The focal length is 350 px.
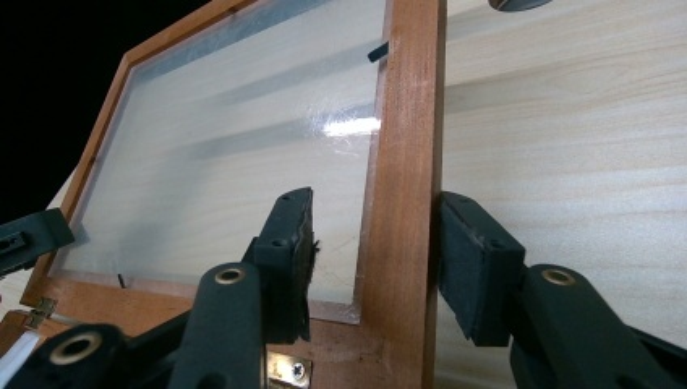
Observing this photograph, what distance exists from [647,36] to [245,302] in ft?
0.644

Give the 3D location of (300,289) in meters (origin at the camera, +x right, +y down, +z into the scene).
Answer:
(-0.009, 0.021, 0.077)

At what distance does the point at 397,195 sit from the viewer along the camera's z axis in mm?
91

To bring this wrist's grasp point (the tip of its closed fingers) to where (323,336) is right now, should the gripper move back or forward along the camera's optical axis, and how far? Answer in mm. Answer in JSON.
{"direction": "back", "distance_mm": 29}

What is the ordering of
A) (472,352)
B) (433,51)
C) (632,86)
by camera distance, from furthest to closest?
(632,86) > (472,352) > (433,51)

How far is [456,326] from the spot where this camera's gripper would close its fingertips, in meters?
0.056

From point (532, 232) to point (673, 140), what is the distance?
0.192 feet

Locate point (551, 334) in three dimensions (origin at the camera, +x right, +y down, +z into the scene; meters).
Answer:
(0.033, 0.022, 0.055)

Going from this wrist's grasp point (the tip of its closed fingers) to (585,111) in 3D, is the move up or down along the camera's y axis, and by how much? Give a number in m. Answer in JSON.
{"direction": "up", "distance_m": 0.042}

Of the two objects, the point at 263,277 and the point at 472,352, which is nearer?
the point at 263,277

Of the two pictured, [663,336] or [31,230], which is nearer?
[663,336]

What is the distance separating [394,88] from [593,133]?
95 mm

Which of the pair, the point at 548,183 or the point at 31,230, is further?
the point at 31,230

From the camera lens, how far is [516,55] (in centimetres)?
18.5

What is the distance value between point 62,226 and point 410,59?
0.731 feet

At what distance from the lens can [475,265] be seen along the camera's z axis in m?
0.072

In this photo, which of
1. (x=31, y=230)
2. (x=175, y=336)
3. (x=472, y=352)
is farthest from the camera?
(x=31, y=230)

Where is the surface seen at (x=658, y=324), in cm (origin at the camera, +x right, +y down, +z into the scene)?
(9.3, 3.8, 10.3)

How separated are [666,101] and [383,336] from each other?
0.145 metres

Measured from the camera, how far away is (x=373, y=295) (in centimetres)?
8.3

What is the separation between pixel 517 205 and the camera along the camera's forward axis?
0.143 m

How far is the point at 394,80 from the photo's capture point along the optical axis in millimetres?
105

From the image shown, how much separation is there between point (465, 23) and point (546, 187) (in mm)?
132

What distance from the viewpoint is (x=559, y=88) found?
0.529 feet

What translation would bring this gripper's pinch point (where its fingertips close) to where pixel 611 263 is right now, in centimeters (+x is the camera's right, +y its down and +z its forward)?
(8.1, 1.7, 0.4)

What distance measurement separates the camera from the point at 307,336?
83 millimetres

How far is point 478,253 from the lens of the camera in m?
0.070
